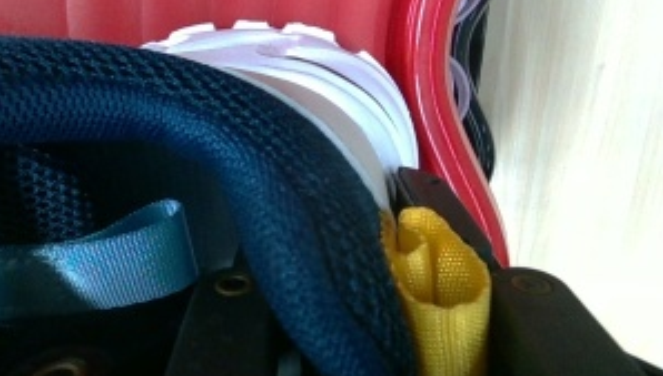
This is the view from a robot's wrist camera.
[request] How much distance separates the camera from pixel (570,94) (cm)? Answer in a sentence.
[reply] Pixel (570,94) is at a depth of 42.1 centimetres.
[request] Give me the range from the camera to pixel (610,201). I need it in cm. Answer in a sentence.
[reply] Seen from the camera, pixel (610,201) lies at a depth of 43.6 centimetres.
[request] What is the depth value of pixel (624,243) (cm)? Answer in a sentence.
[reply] The scene depth at pixel (624,243) is 44.2 centimetres.
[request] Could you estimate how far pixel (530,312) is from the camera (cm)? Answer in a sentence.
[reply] From where the picture was taken, pixel (530,312) is about 6.9 centimetres away.
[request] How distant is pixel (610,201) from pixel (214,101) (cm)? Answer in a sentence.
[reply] As the crow flies, pixel (214,101) to pixel (610,201) is 44.9 centimetres.
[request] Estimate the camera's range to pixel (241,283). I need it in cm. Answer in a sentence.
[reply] In this image, the depth of pixel (241,283) is roughly 7.6 centimetres.
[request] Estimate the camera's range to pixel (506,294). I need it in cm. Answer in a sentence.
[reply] The z-distance from the camera to pixel (506,294) is 7.3 centimetres.
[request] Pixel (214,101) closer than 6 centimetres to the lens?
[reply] No.
